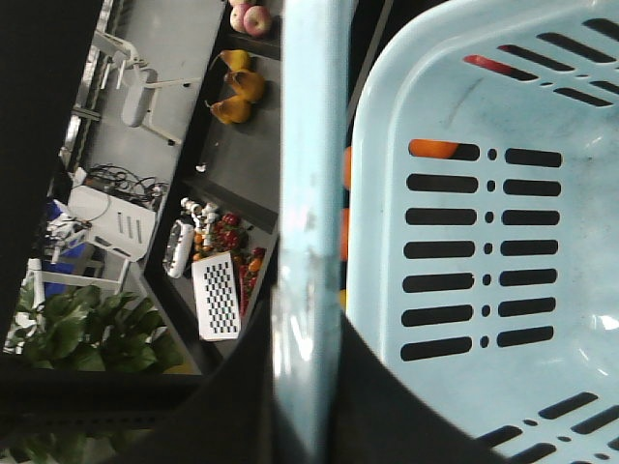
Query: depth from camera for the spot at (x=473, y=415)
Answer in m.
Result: 0.239 m
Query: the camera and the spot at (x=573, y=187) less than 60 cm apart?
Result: Yep
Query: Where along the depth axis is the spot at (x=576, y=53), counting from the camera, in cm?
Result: 19.7 cm
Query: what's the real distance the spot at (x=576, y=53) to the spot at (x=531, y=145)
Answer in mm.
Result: 81 mm
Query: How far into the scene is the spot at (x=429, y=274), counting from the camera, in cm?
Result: 24.4 cm
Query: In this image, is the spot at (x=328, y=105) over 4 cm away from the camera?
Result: Yep
